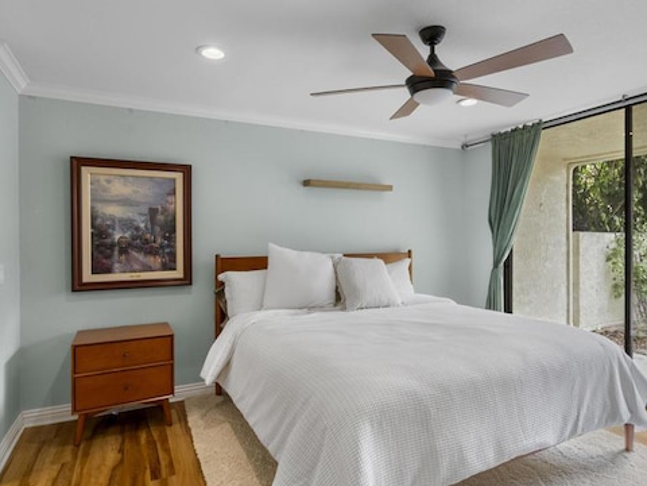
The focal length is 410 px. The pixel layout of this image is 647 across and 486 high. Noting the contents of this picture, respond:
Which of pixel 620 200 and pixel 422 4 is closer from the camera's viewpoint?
pixel 422 4

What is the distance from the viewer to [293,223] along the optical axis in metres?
3.90

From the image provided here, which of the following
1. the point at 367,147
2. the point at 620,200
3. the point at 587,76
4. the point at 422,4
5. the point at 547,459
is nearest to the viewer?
the point at 422,4

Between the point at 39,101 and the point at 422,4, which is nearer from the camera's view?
the point at 422,4

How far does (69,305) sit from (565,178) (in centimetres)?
457

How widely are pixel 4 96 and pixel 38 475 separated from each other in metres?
2.29

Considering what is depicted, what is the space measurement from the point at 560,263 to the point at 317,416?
3.47 meters

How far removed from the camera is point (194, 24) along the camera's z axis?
224 centimetres

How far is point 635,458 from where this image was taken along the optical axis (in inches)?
93.2

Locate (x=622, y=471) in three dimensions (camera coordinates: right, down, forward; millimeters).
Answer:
(1677, 1283, 2228)

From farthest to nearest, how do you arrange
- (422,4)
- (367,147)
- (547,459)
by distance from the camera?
(367,147) → (547,459) → (422,4)

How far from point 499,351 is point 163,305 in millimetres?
2580

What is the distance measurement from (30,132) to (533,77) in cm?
358

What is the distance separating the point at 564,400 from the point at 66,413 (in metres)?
3.33

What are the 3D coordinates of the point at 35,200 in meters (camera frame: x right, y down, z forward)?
(-2.07, -0.30, 3.05)

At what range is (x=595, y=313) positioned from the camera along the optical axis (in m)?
3.84

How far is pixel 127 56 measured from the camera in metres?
2.61

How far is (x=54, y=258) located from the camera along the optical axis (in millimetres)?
3097

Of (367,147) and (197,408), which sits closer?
(197,408)

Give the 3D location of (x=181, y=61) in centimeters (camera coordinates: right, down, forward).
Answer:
(-90, -114, 268)

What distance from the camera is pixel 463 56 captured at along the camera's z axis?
2.57m

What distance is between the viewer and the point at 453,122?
397cm

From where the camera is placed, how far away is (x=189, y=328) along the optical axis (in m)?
3.50
